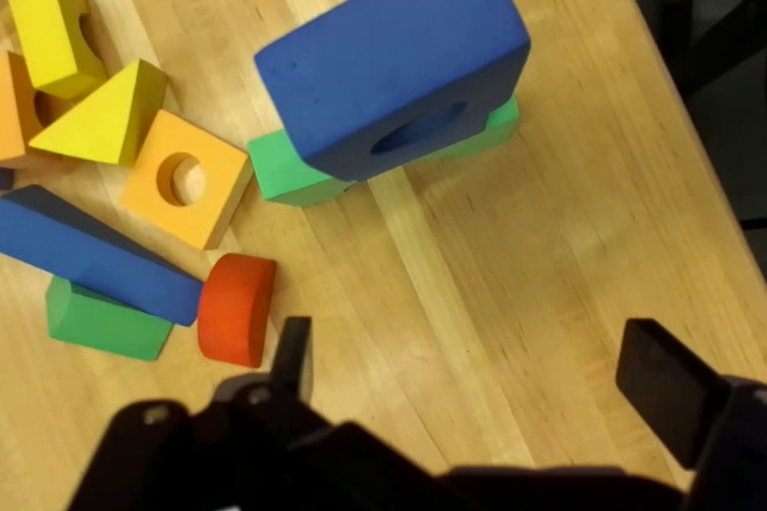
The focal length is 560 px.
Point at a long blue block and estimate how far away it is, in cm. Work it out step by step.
Pixel: (41, 230)
Edges: (84, 286), (109, 227)
Span in the image = sqrt((109 - 84)^2 + (286 - 227)^2) = 64 px
Real span: about 4.6 cm
Depth = focal length * real span / span in the image = 560 * 4.6 / 64 = 40.2 cm
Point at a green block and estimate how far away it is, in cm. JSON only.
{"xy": [96, 322], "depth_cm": 39.0}
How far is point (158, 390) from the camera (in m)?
0.432
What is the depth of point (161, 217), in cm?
39.4
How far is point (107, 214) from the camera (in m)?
0.427
